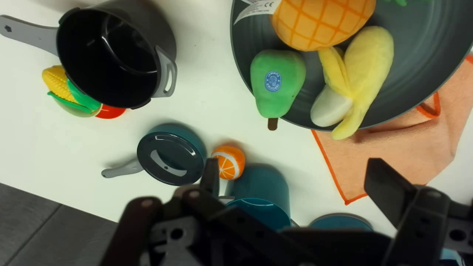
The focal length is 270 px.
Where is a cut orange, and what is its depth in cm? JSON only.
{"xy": [230, 156], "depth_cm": 41.1}
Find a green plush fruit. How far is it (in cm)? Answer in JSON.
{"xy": [278, 67], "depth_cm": 29.6}
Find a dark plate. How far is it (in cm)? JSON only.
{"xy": [427, 25], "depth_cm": 29.8}
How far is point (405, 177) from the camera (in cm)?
41.6
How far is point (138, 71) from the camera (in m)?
0.38
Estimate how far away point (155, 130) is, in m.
0.42
